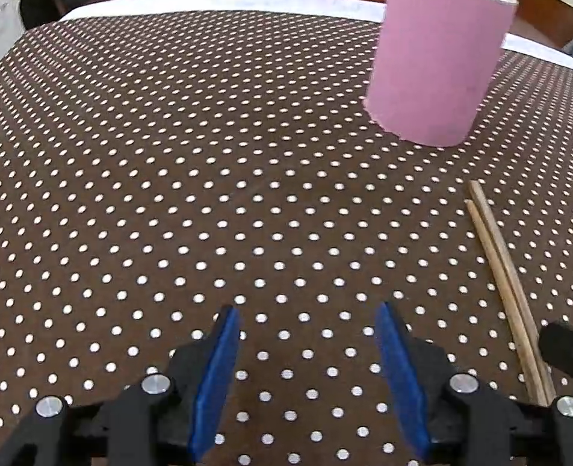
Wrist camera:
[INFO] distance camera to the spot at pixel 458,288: 0.159 m.
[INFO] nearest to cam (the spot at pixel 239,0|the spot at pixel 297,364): The spot at pixel 297,364.
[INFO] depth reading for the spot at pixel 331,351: 0.138 m.
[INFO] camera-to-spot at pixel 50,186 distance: 0.178 m.
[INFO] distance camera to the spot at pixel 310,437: 0.117 m.
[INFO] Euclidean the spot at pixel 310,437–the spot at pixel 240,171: 0.134 m.
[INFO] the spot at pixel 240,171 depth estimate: 0.194 m.
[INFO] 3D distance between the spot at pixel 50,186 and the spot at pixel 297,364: 0.163 m.
